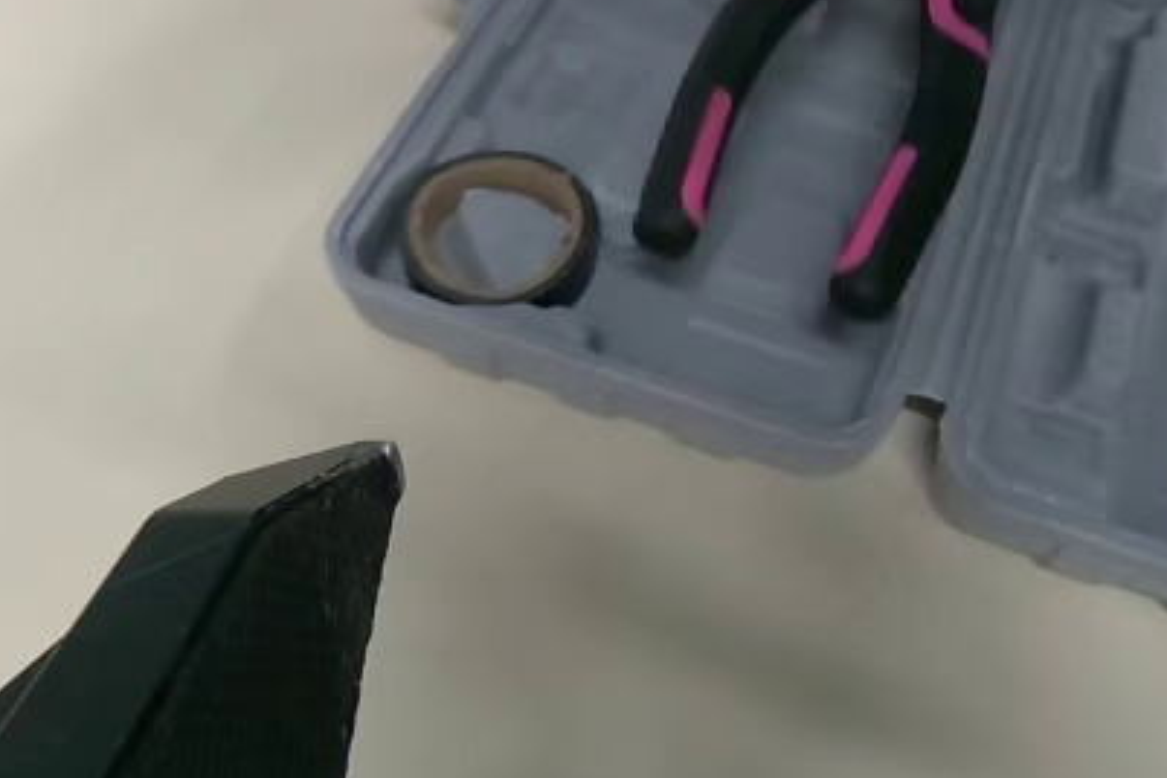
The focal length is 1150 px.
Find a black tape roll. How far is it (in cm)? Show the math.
Location: (523, 175)
Edge pixels: (408, 225), (599, 231)
Size in pixels = √((599 − 408)² + (231 − 225)²) = 191 px
Real size ≈ 4.0 cm
Distance = focal length × real size ÷ size in pixels = 1150 × 4.0 ÷ 191 = 24.1 cm
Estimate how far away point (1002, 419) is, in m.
0.22
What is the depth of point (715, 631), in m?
0.21
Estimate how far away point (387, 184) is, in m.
0.24
